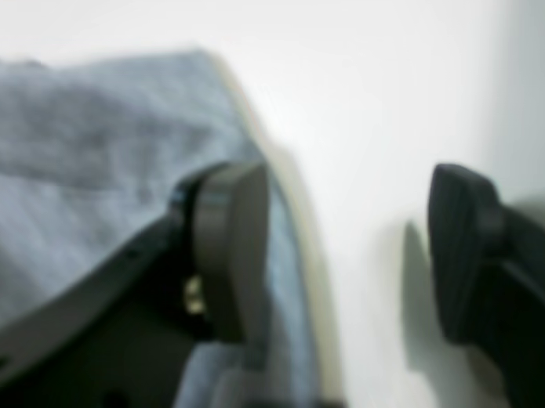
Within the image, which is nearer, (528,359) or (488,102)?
(528,359)

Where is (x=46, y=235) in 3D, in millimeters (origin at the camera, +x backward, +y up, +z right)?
(-182, -12, -85)

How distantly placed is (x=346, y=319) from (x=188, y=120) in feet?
0.29

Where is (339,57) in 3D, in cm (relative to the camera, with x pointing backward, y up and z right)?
(-15.2, 5.2, 2.4)

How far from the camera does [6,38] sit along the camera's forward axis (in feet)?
0.78

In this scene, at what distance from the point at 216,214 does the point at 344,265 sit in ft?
0.23

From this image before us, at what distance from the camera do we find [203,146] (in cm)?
15.5

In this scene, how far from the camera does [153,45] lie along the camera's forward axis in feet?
0.63

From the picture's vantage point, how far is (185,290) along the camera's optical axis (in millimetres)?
92

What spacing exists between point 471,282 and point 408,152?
6.7cm

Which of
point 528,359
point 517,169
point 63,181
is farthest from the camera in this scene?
point 63,181

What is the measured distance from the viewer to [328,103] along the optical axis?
5.98 inches

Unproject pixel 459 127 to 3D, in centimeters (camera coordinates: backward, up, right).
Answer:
(-13.0, 2.5, 5.9)

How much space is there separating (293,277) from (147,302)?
7.2cm

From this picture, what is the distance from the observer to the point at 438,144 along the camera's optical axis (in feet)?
0.43

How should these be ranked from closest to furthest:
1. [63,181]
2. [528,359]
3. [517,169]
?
[528,359] < [517,169] < [63,181]

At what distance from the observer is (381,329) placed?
0.444 feet

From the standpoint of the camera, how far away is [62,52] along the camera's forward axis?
8.57 inches

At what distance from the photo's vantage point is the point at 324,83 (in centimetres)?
15.4

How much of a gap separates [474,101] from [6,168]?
0.633 ft

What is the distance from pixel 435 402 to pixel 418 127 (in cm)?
8.8

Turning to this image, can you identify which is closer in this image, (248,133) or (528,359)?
(528,359)

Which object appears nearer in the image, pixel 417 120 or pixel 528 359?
pixel 528 359
